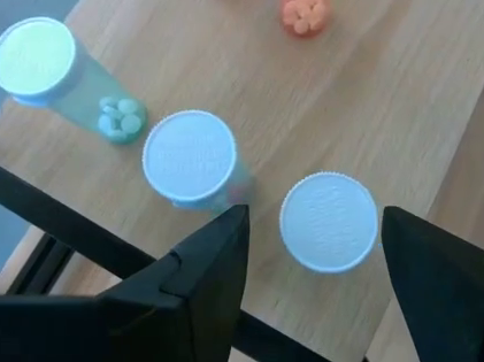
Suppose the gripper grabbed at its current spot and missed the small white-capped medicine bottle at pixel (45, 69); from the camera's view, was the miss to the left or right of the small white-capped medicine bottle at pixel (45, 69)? right
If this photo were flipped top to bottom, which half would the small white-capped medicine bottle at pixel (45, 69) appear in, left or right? left
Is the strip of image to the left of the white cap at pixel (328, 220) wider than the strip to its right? yes
